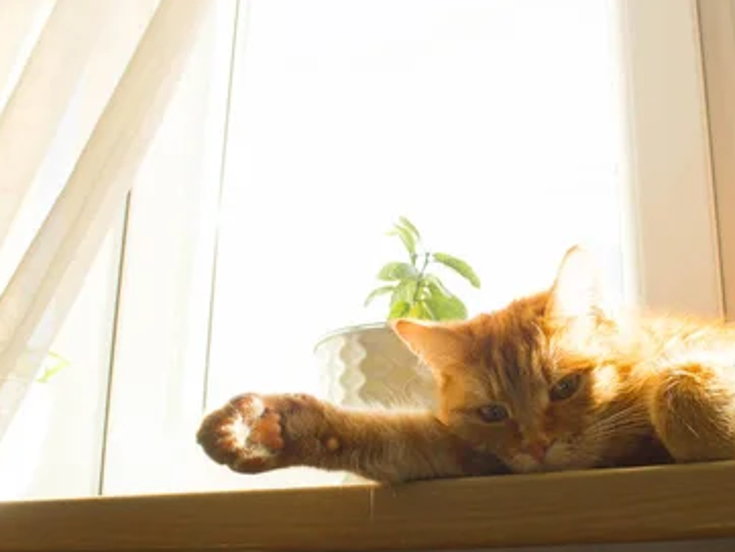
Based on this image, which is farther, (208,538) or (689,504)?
(208,538)

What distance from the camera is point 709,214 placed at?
112 centimetres

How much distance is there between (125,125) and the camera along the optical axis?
34.8 inches

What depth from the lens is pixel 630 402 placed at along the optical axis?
2.54ft

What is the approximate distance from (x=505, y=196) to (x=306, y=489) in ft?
2.08

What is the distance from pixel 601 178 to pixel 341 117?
0.39 m

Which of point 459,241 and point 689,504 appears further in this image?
point 459,241

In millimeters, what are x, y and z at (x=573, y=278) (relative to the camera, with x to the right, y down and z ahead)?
(169, 2, 862)

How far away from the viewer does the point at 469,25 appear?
55.9 inches

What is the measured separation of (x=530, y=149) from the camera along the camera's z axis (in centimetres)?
133

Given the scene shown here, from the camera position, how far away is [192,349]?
54.8 inches

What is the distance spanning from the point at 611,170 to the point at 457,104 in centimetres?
24

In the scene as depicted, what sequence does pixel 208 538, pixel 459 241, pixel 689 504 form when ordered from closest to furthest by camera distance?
pixel 689 504 < pixel 208 538 < pixel 459 241

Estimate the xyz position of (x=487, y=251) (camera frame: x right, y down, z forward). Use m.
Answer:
(0.15, -0.03, 1.32)

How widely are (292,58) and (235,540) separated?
35.2 inches

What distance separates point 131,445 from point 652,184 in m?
0.72

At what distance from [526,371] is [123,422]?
73cm

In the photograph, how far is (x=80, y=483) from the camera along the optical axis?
1.35 metres

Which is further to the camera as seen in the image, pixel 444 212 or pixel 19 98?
pixel 444 212

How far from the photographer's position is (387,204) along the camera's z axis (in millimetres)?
1392

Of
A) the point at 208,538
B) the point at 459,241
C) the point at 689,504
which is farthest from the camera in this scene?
the point at 459,241

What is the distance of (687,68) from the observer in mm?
1180

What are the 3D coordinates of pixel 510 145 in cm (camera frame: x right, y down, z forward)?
(18, -17, 135)
